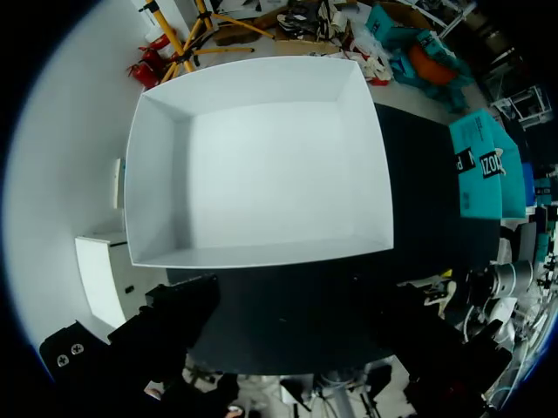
Camera distance of the box @ column 262, row 166, in m? No need to be exact. Digits only.
0.34

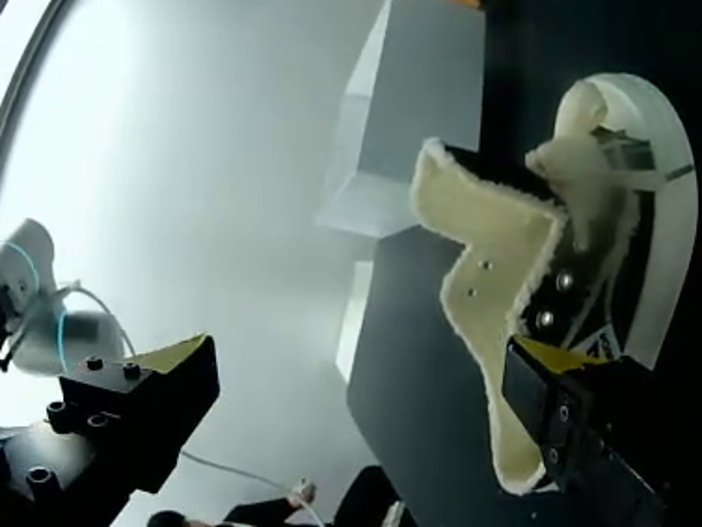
Camera distance of pixel column 680, row 231, in m? No need to be exact. Digits only.
0.15

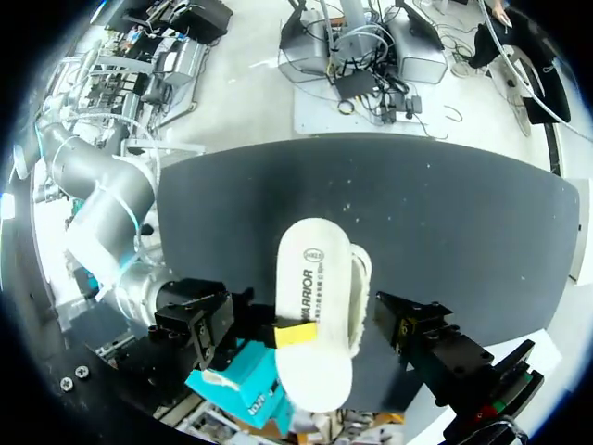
Camera distance of the insole @ column 315, row 279, in m? No need to be exact. Digits only.
0.17

